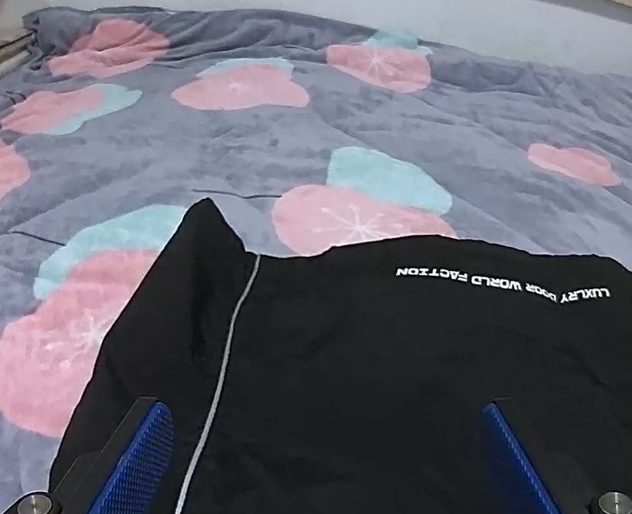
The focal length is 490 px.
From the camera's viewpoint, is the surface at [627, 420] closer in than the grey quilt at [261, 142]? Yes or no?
Yes

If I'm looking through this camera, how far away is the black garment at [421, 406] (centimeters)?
24.5 cm from the camera.

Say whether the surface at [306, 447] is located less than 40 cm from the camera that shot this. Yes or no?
Yes

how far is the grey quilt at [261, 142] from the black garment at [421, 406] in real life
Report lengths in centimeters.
They're about 47.8 cm apart.

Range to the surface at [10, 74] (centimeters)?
Depth: 84.4 cm.

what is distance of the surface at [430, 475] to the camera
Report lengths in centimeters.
The depth is 21.5 cm.

